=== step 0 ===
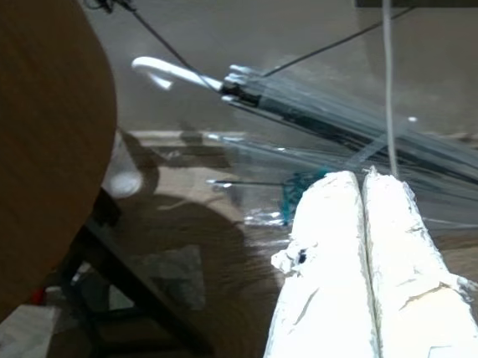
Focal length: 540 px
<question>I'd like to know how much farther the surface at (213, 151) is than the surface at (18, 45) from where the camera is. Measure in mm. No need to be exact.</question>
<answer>582</answer>
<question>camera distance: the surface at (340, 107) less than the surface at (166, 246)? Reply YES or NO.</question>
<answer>YES.</answer>
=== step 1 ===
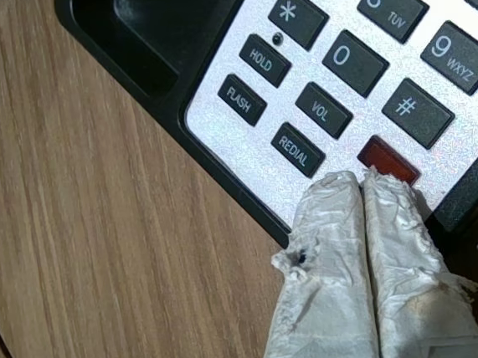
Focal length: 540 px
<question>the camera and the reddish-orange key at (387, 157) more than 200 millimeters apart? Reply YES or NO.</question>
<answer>NO.</answer>
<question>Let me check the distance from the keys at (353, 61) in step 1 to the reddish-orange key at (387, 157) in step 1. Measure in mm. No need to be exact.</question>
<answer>26</answer>
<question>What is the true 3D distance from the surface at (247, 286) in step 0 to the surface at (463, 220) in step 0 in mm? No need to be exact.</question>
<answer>326</answer>
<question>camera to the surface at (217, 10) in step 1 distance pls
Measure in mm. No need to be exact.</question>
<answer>164</answer>
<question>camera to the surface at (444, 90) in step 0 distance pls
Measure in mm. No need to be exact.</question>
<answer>711</answer>
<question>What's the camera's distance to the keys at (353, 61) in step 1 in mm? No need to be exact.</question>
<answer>138</answer>
